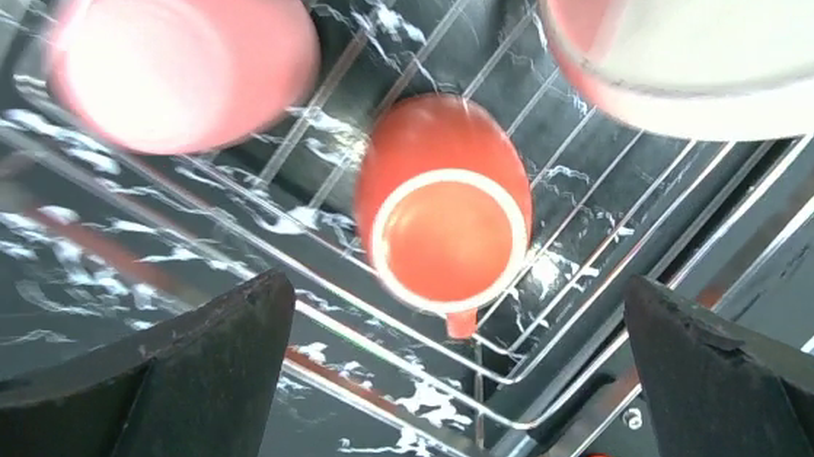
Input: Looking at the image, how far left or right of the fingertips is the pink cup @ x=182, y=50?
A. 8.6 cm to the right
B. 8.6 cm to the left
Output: B
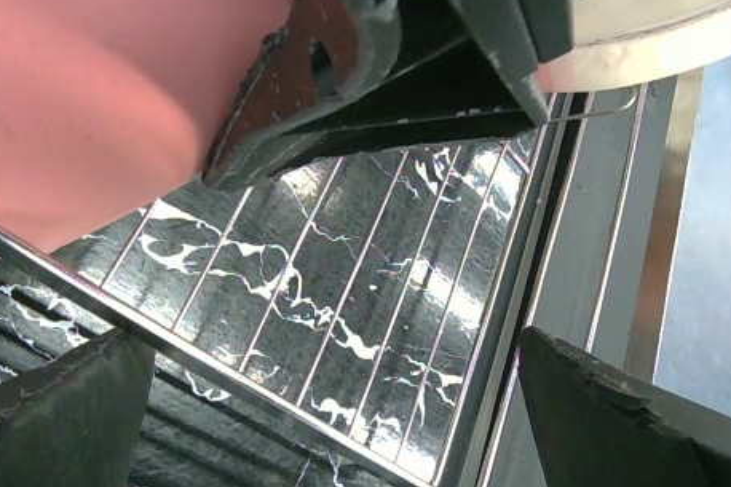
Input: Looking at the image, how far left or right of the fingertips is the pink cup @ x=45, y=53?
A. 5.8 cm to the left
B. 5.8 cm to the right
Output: A
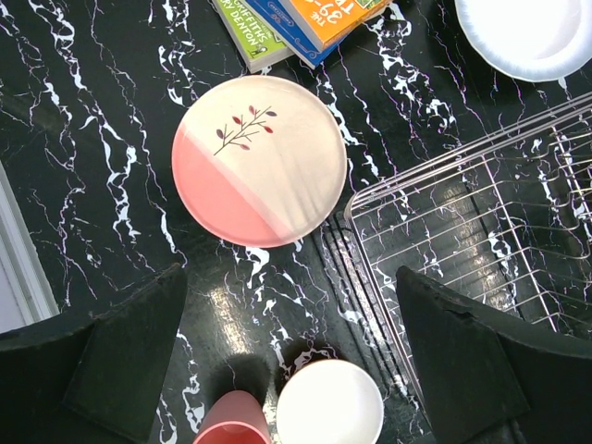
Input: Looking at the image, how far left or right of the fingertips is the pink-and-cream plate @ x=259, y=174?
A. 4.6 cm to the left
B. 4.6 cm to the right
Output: A
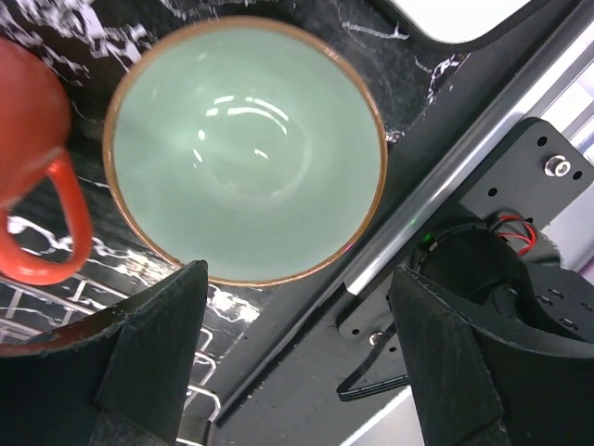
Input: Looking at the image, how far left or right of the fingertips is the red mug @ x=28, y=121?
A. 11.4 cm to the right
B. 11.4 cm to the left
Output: B
